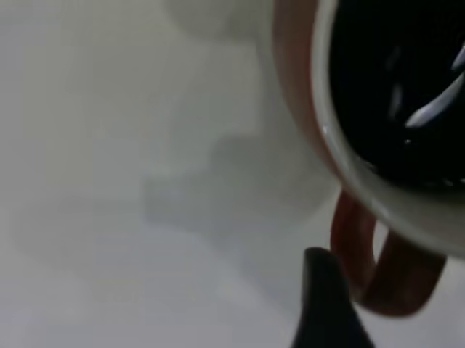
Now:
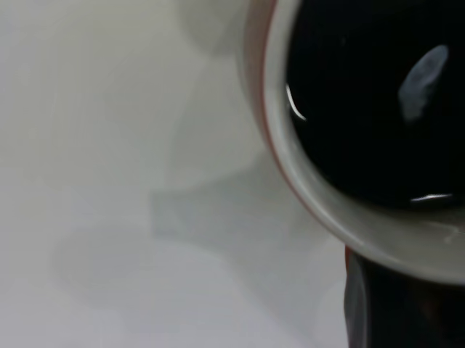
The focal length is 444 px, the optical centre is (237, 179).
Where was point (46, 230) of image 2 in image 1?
[167, 28]
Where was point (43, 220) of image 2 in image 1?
[167, 13]
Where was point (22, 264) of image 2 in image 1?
[131, 71]
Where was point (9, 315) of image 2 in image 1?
[102, 135]
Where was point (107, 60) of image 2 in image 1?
out of view
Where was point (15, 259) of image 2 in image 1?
[123, 63]
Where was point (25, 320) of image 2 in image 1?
[121, 143]
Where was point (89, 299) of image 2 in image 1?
[202, 122]
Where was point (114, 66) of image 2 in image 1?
out of view
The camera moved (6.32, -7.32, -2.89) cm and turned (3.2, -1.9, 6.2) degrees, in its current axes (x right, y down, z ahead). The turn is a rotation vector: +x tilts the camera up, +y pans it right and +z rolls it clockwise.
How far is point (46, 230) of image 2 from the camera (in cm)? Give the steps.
Same point in image 1: (167, 28)
Lens distortion: small
Corrected for the turn = (167, 28) rotated by (-3.2, 1.9, -6.2) degrees = (169, 63)
Parallax in y = 63 - 230 = -167 px
Pixels from centre = 63 - 179 = -116 px
Depth = (focal length * move down - pixels from centre * move ahead) / parallax = (444 * (-7.32) - (-116) * (-2.89)) / (-167) = (-3250.08 - 335.24) / (-167) = -3585.32 / (-167) = 21.5 cm
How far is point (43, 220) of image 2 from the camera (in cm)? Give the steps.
Same point in image 1: (167, 13)
Lens distortion: small
Corrected for the turn = (167, 13) rotated by (-3.2, 1.9, -6.2) degrees = (167, 49)
Parallax in y = 49 - 220 = -171 px
Pixels from centre = 49 - 179 = -130 px
Depth = (focal length * move down - pixels from centre * move ahead) / parallax = (444 * (-7.32) - (-130) * (-2.89)) / (-171) = (-3250.08 - 375.7) / (-171) = -3625.78 / (-171) = 21.2 cm
